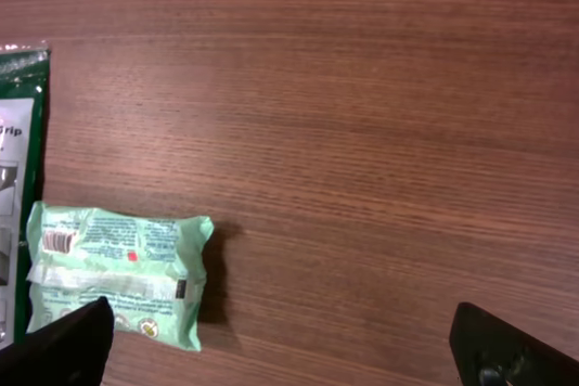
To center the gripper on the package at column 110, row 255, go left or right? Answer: To line up with the package at column 110, row 255, the gripper must shift left.
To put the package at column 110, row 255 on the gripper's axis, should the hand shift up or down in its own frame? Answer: To aim directly at the package at column 110, row 255, the end effector must shift, in its own frame, down.
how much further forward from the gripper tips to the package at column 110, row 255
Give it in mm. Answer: Along where the gripper points, the separation between its tips and the package at column 110, row 255 is 103 millimeters.
